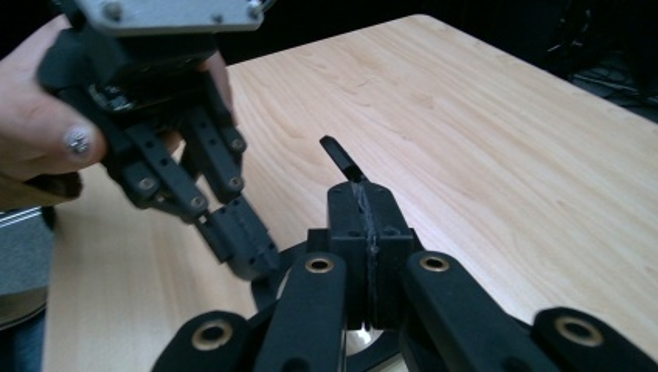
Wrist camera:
Is the spot at (618, 84) less than 80 centimetres out from the lens? Return a boolean. False
I want to know how far the spot at (146, 146) is from the camera. Give it in cm. Roughly is fine. Just the number. 15
Compute the depth difference, the spot at (618, 28) minus the spot at (497, 335). Give it in cm. Roughly is fine. Just the number. 140
How much farther than the spot at (151, 172) is the spot at (286, 216) from the camera? Give it in cm. Roughly is fine. Just the number. 16
